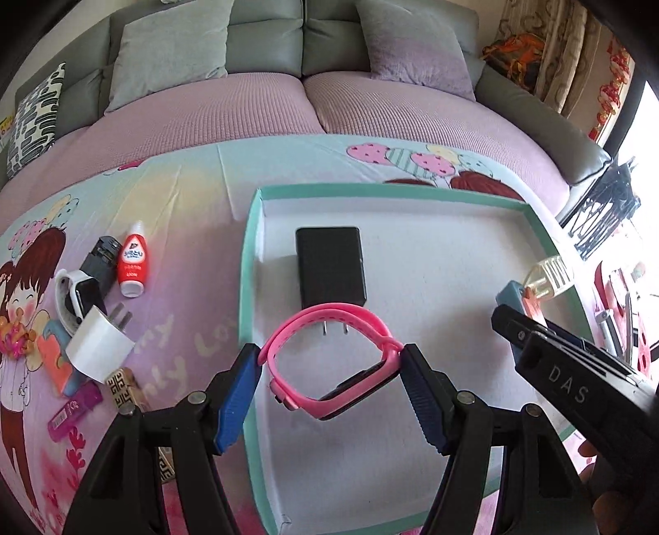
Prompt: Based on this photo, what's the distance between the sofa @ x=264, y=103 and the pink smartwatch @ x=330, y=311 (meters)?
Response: 0.450 meters

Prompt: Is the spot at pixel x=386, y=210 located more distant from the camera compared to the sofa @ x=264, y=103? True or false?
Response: False

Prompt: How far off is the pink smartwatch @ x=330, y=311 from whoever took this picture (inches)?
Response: 4.7 inches

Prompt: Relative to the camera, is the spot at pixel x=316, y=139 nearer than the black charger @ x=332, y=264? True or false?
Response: False

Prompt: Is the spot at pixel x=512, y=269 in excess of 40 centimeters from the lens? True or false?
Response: False

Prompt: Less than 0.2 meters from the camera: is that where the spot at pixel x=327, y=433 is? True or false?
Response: True

